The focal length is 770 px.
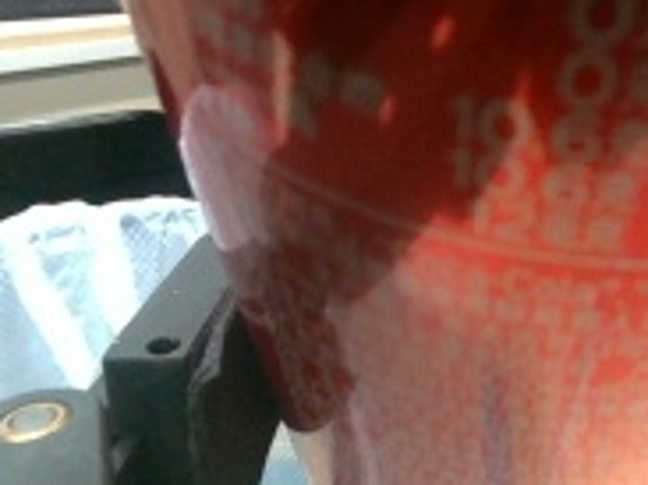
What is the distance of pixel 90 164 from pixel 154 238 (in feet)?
2.35

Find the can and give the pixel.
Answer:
(600, 235)

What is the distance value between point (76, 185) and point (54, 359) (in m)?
0.74

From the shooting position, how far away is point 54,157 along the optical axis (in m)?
0.98

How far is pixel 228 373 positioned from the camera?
3.11 inches

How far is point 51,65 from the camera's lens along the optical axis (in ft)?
4.95

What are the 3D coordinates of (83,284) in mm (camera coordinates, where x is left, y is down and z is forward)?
(94, 17, 323)

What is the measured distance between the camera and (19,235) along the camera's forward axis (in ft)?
1.02

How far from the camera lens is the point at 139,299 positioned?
1.101 feet

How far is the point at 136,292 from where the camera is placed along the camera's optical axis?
33.5 cm

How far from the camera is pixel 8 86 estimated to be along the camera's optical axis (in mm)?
1486

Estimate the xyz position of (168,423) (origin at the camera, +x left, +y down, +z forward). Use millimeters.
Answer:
(14, 17, 74)

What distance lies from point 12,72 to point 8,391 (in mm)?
1287

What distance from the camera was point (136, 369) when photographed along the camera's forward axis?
0.07 m
